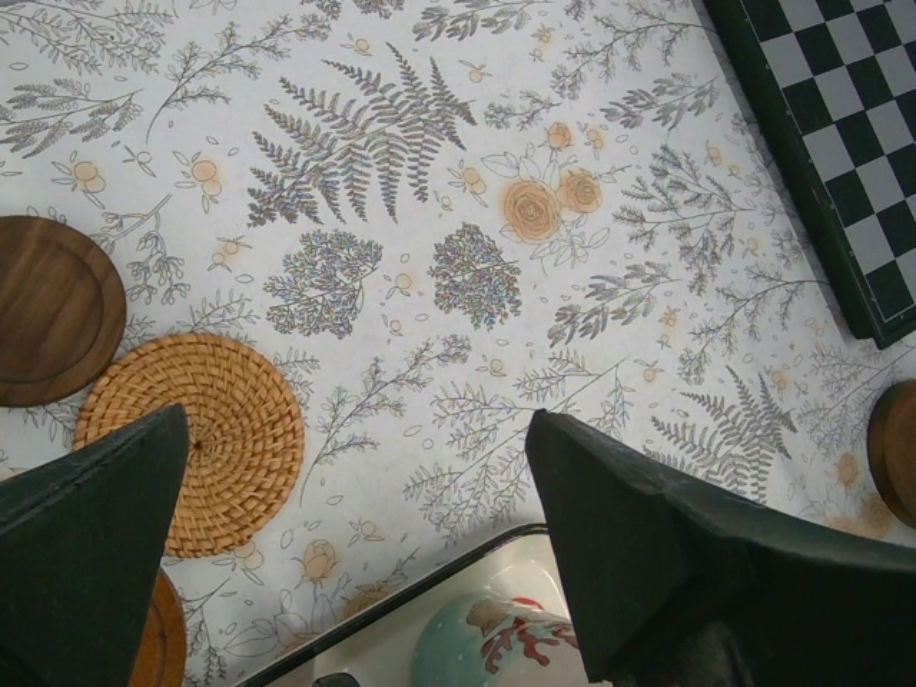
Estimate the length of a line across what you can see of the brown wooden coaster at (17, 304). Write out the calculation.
Actual size ≈ 8.9 cm
Opposite edges: (17, 216), (17, 405)
Size in pixels = 405 - 216 = 189 px
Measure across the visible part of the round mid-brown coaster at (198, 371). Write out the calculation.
Actual size ≈ 10.6 cm
Opposite edges: (128, 353), (271, 517)
Size in pixels = √((271 - 128)² + (517 - 353)²) = 218 px
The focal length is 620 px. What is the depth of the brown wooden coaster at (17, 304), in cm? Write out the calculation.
Distance = focal length · actual size / size in pixels = 620 · 8.9 / 189 = 29.2 cm
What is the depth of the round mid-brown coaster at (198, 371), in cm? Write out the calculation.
Distance = focal length · actual size / size in pixels = 620 · 10.6 / 218 = 30.1 cm
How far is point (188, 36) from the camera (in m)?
0.331
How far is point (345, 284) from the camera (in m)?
0.337
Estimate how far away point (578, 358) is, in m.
0.373
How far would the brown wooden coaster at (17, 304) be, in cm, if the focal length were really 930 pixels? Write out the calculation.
Distance = focal length · actual size / size in pixels = 930 · 8.9 / 189 = 43.8 cm
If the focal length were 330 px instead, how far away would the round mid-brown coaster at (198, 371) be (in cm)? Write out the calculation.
Distance = focal length · actual size / size in pixels = 330 · 10.6 / 218 = 16.0 cm
